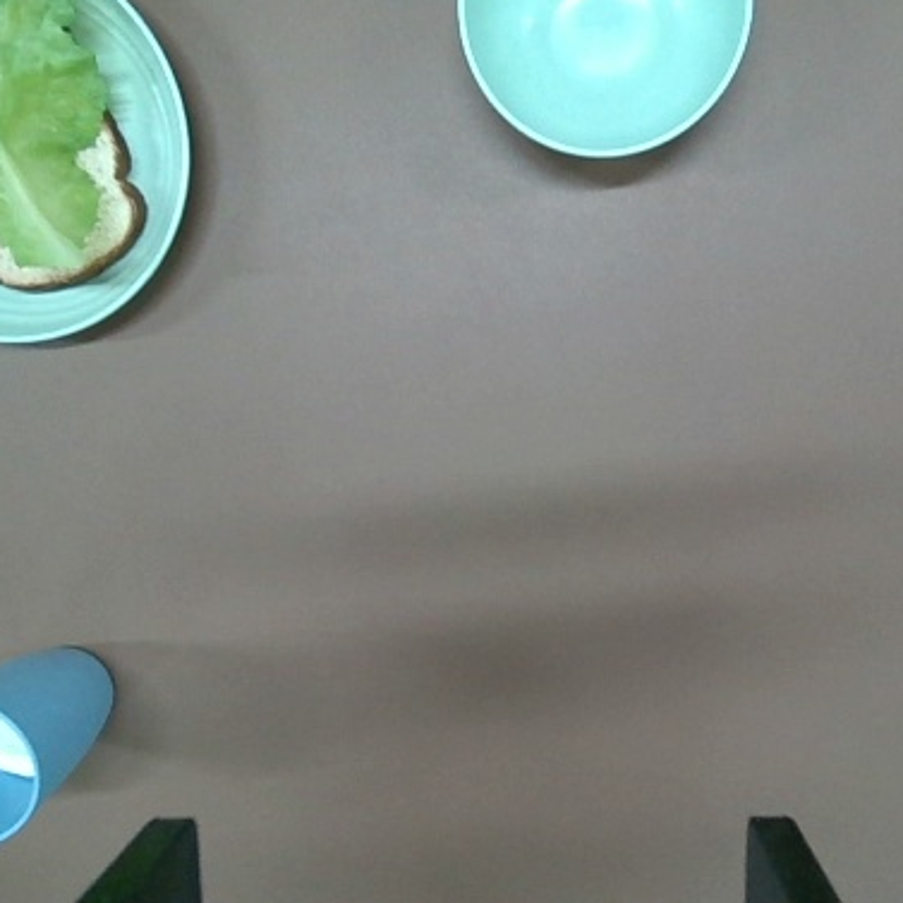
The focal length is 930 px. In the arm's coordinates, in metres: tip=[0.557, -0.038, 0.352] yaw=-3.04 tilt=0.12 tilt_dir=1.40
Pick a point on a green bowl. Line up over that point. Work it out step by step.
Green bowl: at (604, 10)
Going straight down, the gripper lands at: (537, 464)
Offset right in the image ~ 0.038 m
Offset up in the image ~ 0.232 m
Image right, in the arm's axes = (cos(yaw), sin(yaw)) = (cos(-3.04), sin(-3.04)) = (-0.995, -0.101)
Image up, in the arm's axes = (-sin(yaw), cos(yaw)) = (0.101, -0.995)
Move = offset right * image right + offset up * image up = 0.038 * (-0.995, -0.101) + 0.232 * (0.101, -0.995) = (-0.014, -0.235) m
Target = tip + move = (0.557, -0.038) + (-0.014, -0.235) = (0.543, -0.273) m
Distance to move = sqrt((-0.014)**2 + (-0.235)**2) = 0.235 m
Already lined up (within 0.02 m)? 0.235 >= 0.02, so no
